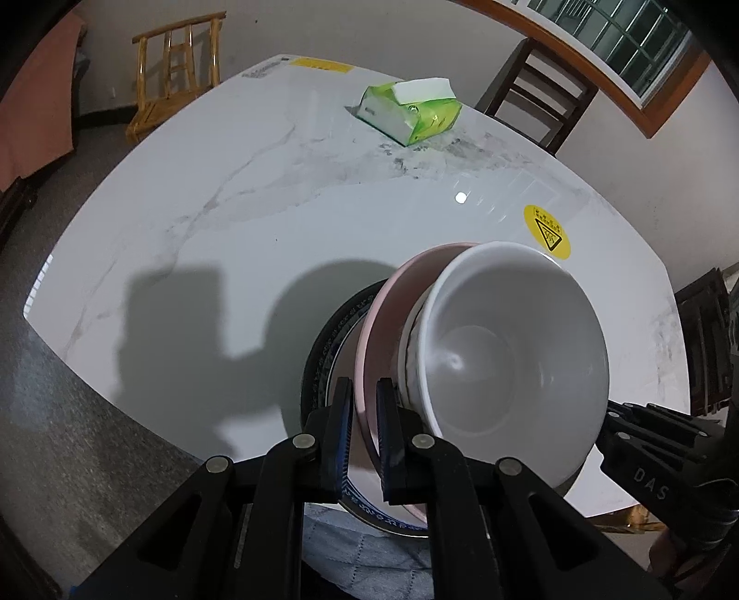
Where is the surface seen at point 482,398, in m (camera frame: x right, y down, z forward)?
(0.068, 0.051, 0.153)

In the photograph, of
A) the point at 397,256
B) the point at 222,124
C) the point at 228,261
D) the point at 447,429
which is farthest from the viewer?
the point at 222,124

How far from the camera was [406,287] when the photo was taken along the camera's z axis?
0.13m

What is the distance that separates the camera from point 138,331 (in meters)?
0.18

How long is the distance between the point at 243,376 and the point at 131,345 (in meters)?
0.11

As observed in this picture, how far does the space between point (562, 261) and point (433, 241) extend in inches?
8.51

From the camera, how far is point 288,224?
9.65 inches

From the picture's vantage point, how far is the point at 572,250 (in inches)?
13.65

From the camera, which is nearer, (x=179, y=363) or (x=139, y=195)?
(x=179, y=363)

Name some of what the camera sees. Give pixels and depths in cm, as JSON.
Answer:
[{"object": "marble table", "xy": [230, 208], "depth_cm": 23.9}, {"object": "blue-rimmed plate", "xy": [323, 351], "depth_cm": 17.2}, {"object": "pink plate", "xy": [383, 332], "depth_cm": 12.9}]

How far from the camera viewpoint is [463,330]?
0.16m

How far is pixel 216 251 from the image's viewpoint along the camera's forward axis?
21.9 centimetres

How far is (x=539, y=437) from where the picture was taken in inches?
5.02

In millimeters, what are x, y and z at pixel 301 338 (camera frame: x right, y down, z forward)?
(-50, 19, 209)

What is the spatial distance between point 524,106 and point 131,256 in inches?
50.51

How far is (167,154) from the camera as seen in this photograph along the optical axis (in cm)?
25.1

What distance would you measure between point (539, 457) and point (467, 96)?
1214 millimetres

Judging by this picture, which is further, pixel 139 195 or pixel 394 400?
pixel 139 195
